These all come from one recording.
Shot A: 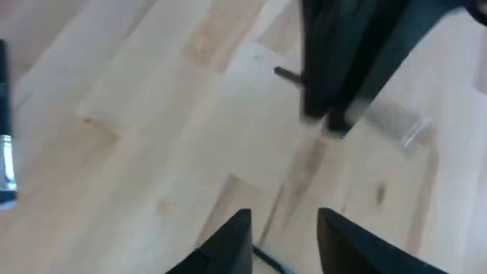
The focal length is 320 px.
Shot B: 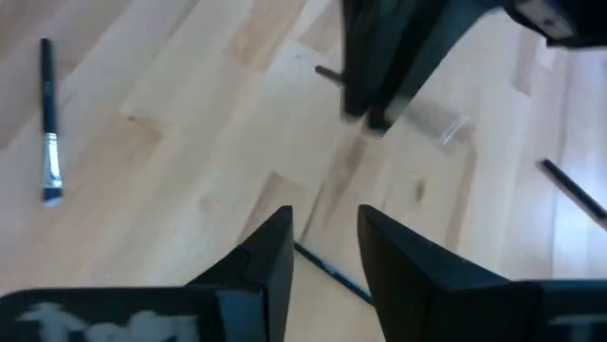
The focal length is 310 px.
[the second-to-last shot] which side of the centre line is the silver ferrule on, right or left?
left
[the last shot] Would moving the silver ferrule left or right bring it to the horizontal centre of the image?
right
